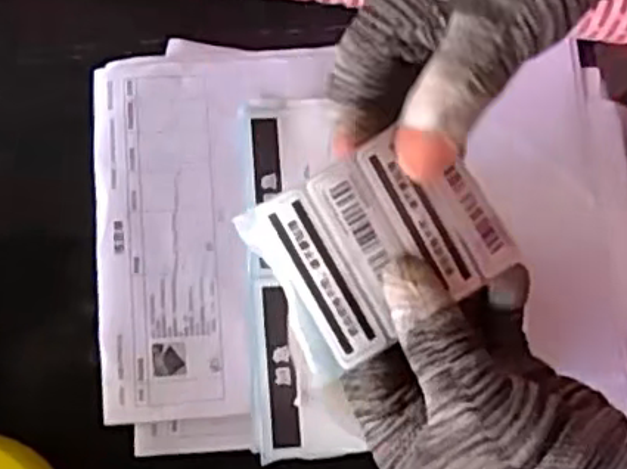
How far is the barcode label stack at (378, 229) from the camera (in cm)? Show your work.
Edge pixels: (285, 298), (479, 188)
True span ≈ 8.4 cm
Span in the image = √((479 − 285)² + (298 − 188)²) = 223 px
Focal length ≈ 850 px
Depth = focal length × true span / span in the image = 850 × 8.4 / 223 = 32.0 cm
